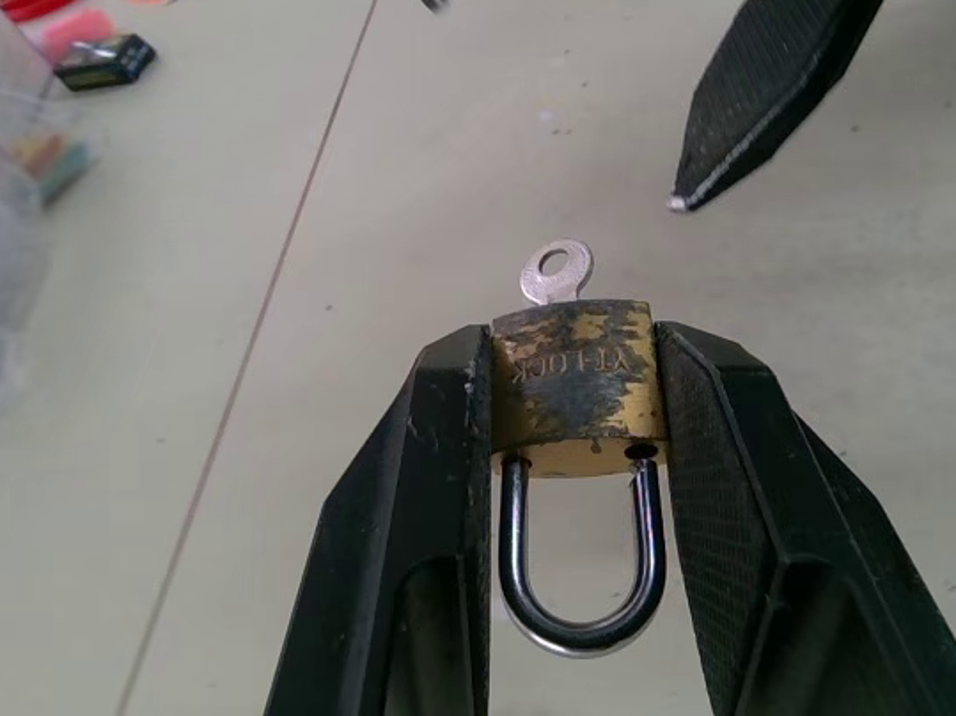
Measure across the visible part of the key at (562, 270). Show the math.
True span ~ 1.1 cm
Endpoints: (520, 277), (592, 266)
Span in the image = sqrt((592 - 520)**2 + (277 - 266)**2) = 73 px
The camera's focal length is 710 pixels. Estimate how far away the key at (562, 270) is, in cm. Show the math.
Depth = focal length * true span / span in the image = 710 * 1.1 / 73 = 10.7 cm
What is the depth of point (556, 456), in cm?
9.1
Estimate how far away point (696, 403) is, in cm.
8.1
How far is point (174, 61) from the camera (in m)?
0.377
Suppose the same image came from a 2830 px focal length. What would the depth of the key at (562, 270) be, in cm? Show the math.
Depth = focal length * true span / span in the image = 2830 * 1.1 / 73 = 42.6 cm
